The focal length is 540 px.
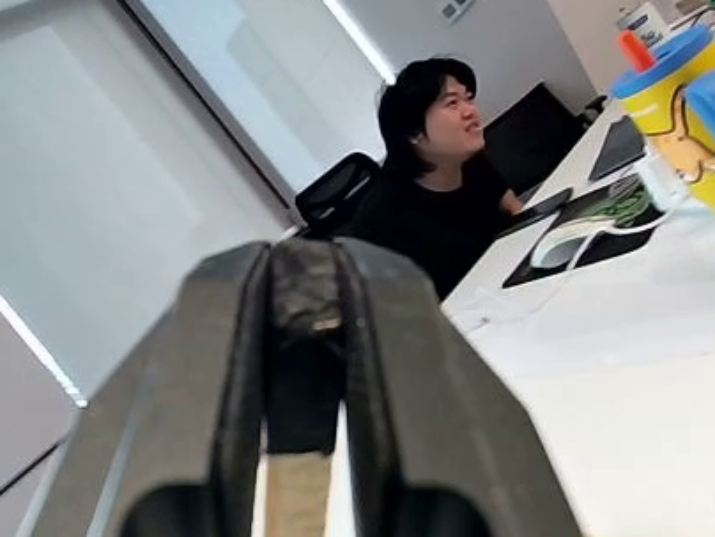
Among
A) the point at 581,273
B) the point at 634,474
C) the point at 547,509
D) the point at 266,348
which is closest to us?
the point at 547,509

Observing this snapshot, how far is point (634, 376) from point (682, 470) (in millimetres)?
121

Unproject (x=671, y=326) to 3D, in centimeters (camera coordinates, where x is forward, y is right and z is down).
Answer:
(52.6, 27.8, 5.1)

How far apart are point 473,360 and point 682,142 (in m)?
0.495

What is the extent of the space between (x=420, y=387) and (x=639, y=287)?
62.5 cm

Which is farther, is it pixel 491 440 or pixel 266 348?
pixel 266 348

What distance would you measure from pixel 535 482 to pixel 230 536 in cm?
3.2

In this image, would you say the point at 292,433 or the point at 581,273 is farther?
the point at 581,273

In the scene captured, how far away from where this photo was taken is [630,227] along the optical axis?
74.8 centimetres

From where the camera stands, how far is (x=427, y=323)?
7.2cm

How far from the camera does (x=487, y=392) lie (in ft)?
0.212

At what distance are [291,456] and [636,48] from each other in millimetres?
492

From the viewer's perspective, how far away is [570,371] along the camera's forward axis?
56.7 cm

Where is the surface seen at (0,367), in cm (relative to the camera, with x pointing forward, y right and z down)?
(149.4, -105.8, 29.7)

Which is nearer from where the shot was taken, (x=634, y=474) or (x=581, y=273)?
(x=634, y=474)

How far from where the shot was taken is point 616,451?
0.438m

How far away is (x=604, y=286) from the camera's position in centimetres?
66.9

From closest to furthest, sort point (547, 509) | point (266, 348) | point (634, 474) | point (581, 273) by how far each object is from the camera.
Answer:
point (547, 509) < point (266, 348) < point (634, 474) < point (581, 273)

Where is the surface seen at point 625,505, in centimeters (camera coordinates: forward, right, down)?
(39.1, 17.5, 15.6)

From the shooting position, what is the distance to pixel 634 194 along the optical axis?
83.0 centimetres

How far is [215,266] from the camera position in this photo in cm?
7.9

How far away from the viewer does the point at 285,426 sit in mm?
91

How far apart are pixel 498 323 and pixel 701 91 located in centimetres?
40.6
